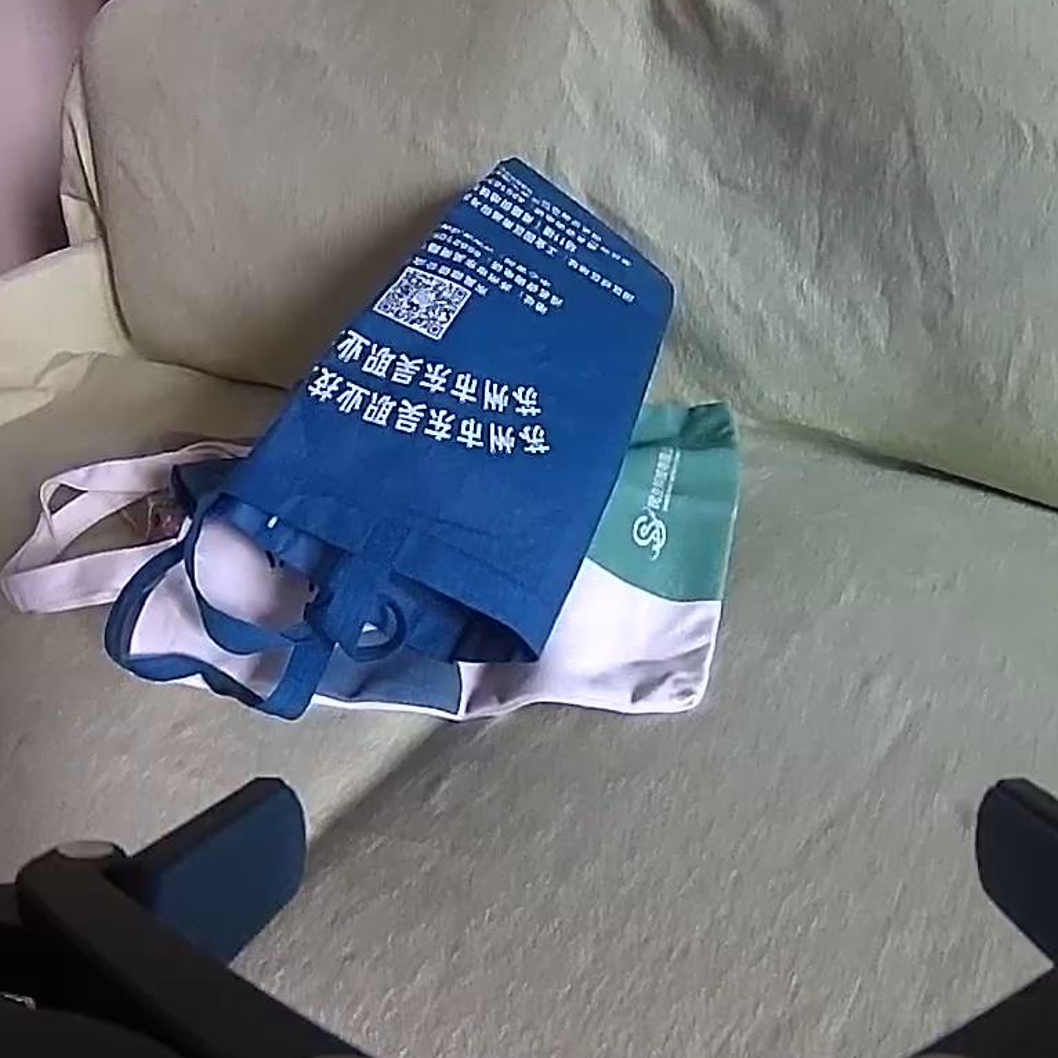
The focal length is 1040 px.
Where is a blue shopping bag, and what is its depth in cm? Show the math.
Position in the image: (437, 473)
Edge pixels: (298, 388), (560, 611)
Size in the image = sqrt((560 - 298)**2 + (611 - 388)**2) = 344 px
Real size ~ 20.0 cm
Distance = focal length * real size / size in the image = 1040 * 20.0 / 344 = 60.5 cm
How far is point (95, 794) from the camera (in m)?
0.531
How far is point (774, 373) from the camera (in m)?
0.793
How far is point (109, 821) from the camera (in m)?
0.518
